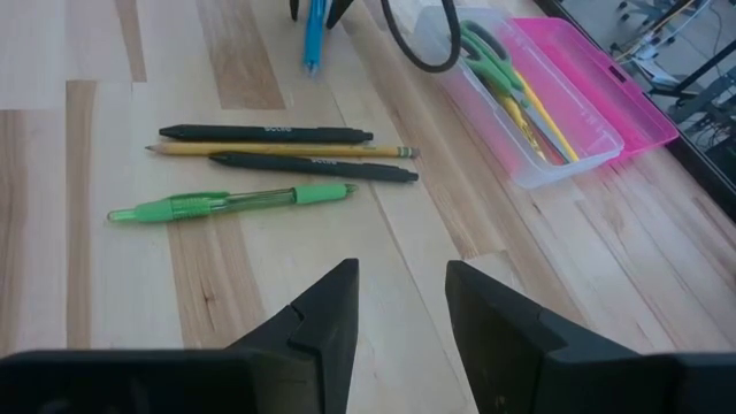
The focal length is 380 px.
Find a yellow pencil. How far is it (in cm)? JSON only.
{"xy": [169, 148], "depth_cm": 22.6}
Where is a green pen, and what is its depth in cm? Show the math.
Pixel: (196, 205)
Edges: (107, 216), (353, 185)
Apparent span = sqrt((353 - 107)**2 + (216 - 185)**2) = 248 px
Real span ~ 14.2 cm
Distance from the camera = focal length * real span / apparent span = 380 * 14.2 / 248 = 21.8 cm
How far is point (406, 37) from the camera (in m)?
0.404
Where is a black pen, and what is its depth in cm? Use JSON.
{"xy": [244, 160], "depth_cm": 23.7}
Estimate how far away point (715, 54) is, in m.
2.827
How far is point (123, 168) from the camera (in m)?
0.212
